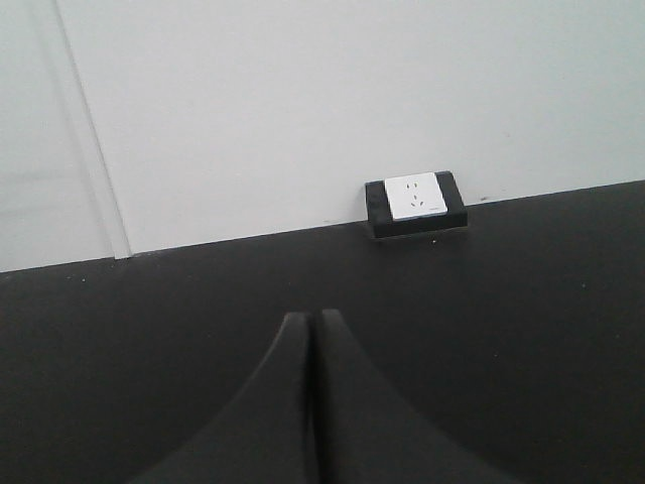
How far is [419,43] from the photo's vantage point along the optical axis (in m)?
0.77

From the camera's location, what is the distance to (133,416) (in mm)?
469

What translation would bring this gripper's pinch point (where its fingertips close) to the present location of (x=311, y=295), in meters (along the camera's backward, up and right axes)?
(-0.517, -0.067, 0.000)

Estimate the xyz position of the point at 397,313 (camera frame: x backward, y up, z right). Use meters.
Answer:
(-0.573, -0.107, 0.099)

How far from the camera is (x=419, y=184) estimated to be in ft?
2.66

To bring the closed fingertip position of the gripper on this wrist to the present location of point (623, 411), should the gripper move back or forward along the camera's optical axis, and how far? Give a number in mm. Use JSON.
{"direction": "forward", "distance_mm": 272}

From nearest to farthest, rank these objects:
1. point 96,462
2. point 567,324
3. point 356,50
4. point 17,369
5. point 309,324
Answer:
point 309,324, point 96,462, point 567,324, point 17,369, point 356,50

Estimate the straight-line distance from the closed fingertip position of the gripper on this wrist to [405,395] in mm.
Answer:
357

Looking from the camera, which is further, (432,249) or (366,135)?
(366,135)

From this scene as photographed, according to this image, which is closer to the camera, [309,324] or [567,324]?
[309,324]

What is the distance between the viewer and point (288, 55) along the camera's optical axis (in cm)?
76.7

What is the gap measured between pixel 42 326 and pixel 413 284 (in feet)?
1.61

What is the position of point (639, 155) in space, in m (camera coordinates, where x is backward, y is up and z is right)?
(-0.842, 0.110, 0.554)

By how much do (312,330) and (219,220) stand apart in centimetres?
77.0

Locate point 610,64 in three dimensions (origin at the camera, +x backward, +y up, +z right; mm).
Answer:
(-786, 248, 471)

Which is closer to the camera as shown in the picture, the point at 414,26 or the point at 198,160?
the point at 414,26

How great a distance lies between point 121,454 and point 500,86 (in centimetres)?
72.2

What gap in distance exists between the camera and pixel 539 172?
2.776 ft

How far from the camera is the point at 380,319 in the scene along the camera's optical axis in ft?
1.86

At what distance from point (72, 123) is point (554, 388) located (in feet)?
2.47

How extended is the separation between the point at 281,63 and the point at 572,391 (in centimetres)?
58.8

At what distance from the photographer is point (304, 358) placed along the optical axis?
9.2 centimetres

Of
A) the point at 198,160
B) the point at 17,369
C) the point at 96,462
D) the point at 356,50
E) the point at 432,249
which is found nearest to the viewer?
the point at 96,462

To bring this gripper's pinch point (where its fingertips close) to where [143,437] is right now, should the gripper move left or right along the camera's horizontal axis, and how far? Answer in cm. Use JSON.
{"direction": "left", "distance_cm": 15.0}

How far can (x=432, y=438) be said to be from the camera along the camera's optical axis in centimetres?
6.8

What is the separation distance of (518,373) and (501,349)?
0.125ft

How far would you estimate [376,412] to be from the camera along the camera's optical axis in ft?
0.24
